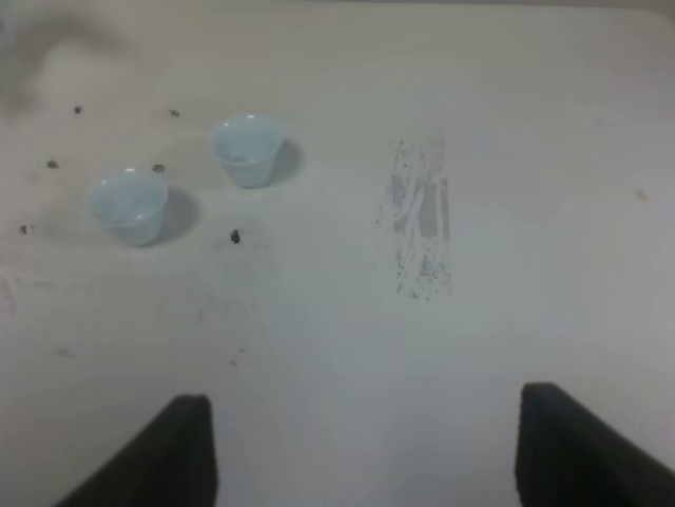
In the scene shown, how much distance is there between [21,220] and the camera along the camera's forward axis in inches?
19.53

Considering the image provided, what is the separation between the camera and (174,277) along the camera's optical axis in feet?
1.52

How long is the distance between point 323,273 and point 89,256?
0.17 m

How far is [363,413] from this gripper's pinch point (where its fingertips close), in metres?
0.29

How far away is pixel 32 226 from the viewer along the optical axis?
19.39 inches

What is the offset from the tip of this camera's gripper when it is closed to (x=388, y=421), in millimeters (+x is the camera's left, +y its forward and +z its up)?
(-28, 277, -73)

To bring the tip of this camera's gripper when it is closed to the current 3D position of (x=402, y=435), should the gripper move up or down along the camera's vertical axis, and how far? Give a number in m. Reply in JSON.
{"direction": "down", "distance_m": 0.080}

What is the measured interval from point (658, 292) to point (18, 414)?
435 millimetres

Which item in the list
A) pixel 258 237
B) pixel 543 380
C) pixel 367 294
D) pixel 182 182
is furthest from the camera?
pixel 182 182

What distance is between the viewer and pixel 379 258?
47.8 cm

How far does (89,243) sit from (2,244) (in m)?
0.06

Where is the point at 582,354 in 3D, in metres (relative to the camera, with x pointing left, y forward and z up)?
(-0.161, 0.430, -0.066)

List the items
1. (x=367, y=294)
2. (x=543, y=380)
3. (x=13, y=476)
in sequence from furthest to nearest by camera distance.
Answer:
(x=367, y=294) → (x=543, y=380) → (x=13, y=476)

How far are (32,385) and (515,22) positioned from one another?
1.839ft

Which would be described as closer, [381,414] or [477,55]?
[381,414]

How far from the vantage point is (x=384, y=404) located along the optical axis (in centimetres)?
40.4

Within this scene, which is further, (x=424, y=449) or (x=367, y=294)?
(x=367, y=294)

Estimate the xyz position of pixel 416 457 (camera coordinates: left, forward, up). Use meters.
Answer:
(-0.045, 0.383, -0.120)

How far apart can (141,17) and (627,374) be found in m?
0.56

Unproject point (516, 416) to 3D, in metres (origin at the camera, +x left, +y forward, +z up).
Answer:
(-0.109, 0.401, -0.100)

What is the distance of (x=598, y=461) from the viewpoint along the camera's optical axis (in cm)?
8.8

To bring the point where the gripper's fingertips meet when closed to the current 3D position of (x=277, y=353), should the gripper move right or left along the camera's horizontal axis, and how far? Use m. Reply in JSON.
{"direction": "left", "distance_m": 0.044}

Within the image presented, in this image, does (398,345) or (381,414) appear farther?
(398,345)

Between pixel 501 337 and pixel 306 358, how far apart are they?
133 millimetres

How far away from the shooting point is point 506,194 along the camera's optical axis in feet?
1.71

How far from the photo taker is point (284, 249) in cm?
48.2

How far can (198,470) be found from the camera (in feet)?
0.35
